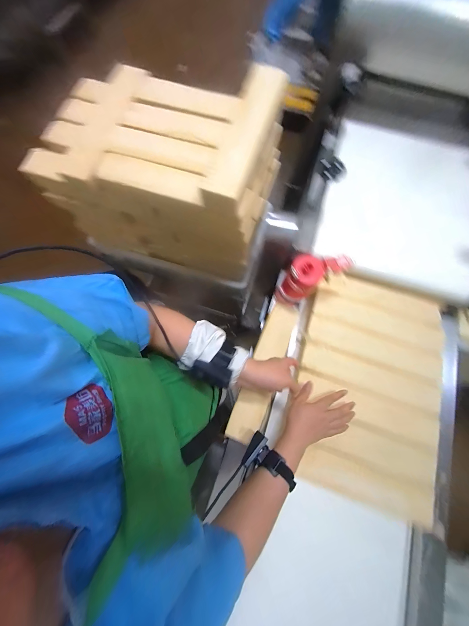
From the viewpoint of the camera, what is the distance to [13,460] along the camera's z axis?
14.8 cm

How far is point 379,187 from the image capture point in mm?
674

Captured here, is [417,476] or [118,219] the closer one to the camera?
[417,476]

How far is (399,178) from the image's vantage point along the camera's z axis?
65.3 cm

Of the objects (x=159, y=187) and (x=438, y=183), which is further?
(x=438, y=183)

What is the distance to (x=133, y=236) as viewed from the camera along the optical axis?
71.8cm

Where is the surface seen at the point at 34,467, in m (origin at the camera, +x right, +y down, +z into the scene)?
(-0.148, 0.115, 0.157)

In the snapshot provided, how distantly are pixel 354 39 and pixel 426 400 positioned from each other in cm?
93.5

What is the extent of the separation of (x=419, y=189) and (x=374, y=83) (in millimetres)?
350

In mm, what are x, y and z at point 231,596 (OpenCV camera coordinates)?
(-4, 387, 289)

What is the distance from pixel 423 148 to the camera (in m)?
0.630

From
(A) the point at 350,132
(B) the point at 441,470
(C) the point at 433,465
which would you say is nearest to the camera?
(C) the point at 433,465

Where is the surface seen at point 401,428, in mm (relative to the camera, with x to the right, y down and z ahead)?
(390, 270, 495)

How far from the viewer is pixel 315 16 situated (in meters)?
1.640

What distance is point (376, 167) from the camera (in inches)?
26.51

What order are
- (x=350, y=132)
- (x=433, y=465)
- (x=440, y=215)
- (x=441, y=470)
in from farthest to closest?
(x=350, y=132)
(x=440, y=215)
(x=441, y=470)
(x=433, y=465)

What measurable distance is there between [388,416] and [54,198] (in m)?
1.063

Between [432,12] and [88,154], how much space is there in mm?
857

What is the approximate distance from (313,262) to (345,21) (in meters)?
0.621

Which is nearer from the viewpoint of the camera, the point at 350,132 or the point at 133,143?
the point at 133,143

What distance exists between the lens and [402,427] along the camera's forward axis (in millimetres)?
496

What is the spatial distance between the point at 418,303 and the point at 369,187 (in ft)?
1.309

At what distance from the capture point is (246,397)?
1.736 feet
